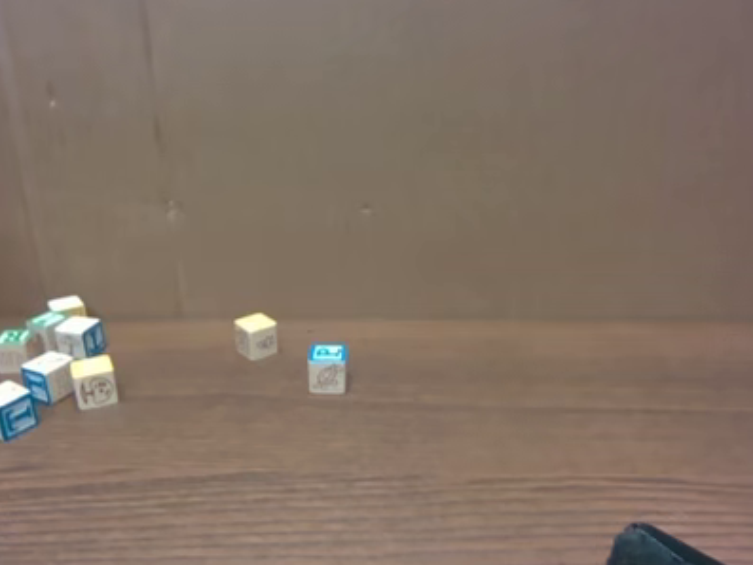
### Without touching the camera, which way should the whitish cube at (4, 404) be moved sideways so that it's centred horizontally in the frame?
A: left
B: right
B

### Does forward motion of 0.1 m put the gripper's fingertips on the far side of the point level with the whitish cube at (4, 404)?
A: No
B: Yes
A

